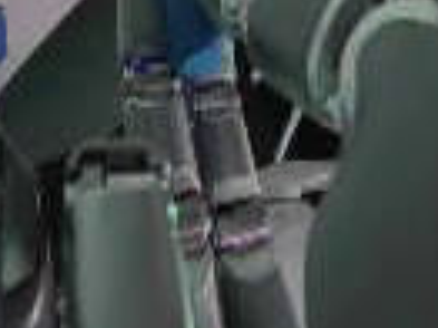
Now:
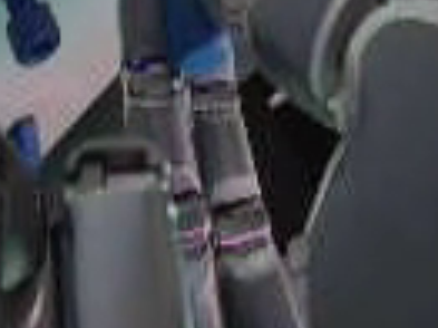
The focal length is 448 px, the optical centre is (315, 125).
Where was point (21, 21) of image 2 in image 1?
out of view
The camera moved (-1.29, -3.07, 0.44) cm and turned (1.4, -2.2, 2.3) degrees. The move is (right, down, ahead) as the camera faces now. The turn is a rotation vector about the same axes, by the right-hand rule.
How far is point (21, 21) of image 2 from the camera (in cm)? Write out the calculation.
Same point in image 1: out of view, so can't triangulate
Estimated depth ≈ 9.6 cm
